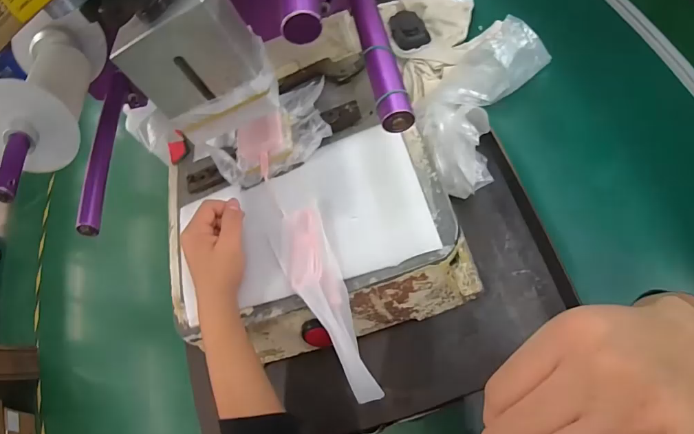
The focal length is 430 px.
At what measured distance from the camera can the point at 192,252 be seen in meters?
0.466

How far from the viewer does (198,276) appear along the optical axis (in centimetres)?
47.0

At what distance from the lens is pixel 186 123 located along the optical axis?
18.36 inches

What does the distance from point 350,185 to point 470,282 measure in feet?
0.618

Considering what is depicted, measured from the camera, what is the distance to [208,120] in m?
0.468

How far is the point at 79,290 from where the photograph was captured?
1955mm

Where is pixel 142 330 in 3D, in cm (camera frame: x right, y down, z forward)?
(-120.0, 67.3, 221.1)

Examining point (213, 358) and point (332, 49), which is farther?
point (332, 49)

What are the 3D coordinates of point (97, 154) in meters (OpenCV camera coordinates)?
(-0.301, -0.065, 0.440)

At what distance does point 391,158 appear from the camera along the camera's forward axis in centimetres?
51.1

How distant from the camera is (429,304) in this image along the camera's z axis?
1.641ft

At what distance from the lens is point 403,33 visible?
0.598 meters

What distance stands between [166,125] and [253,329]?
0.267m

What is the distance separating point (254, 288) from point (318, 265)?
0.325 ft

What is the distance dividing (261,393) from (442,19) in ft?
1.927

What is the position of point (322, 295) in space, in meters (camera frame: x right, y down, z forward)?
(-0.027, 0.085, 0.453)

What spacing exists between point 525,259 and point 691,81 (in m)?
0.359

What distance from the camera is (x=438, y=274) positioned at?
0.470 m

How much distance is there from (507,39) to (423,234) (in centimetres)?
27.2
